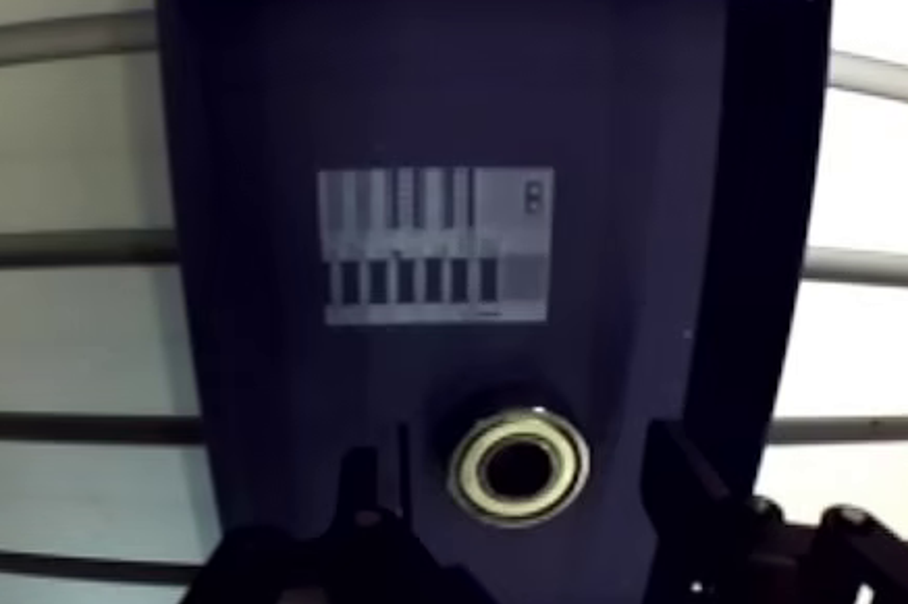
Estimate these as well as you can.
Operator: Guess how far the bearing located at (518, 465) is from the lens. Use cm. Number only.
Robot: 19.1
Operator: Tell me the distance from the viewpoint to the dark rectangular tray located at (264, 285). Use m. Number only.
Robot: 0.174
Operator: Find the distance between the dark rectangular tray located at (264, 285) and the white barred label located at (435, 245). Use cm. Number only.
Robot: 3.8
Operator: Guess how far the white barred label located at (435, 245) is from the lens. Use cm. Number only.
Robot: 17.1
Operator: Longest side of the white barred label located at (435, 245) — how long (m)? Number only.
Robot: 0.050
